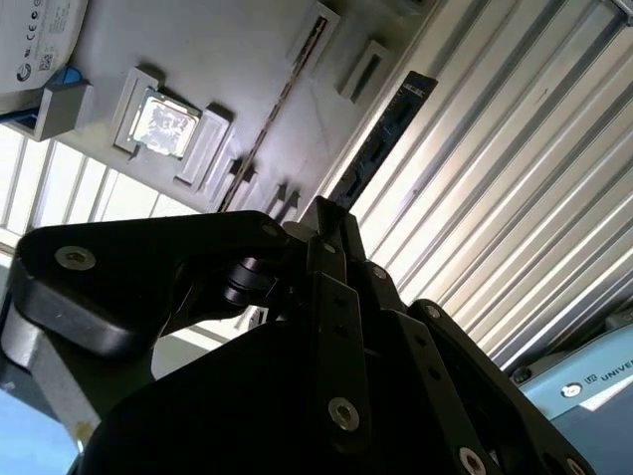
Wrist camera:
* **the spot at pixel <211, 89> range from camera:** 0.246 m
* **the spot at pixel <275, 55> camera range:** 0.238 m
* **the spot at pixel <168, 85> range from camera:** 0.245 m
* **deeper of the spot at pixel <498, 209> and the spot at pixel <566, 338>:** the spot at pixel <566, 338>
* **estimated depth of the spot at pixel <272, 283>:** 0.108 m
